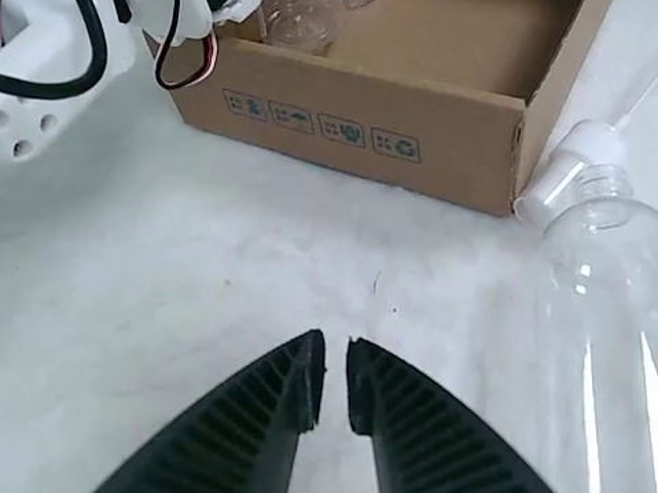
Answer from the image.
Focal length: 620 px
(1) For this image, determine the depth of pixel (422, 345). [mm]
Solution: Pixel (422, 345) sits about 225 millimeters away.
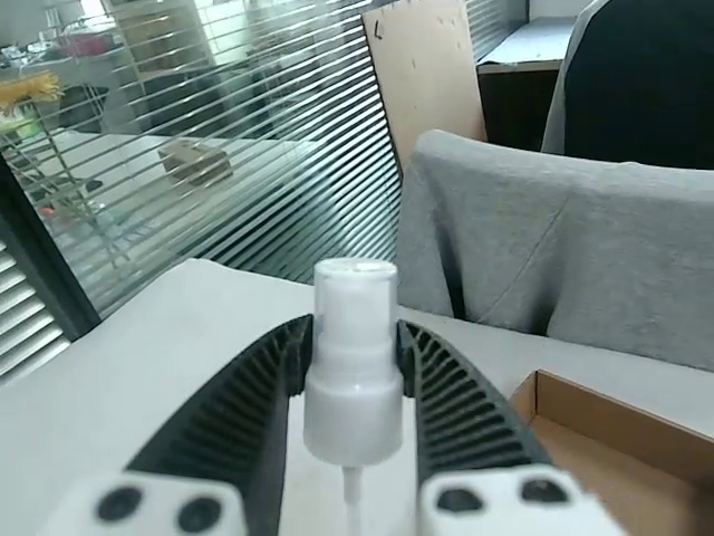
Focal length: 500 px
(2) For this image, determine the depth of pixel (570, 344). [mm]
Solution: Pixel (570, 344) sits about 590 millimeters away.
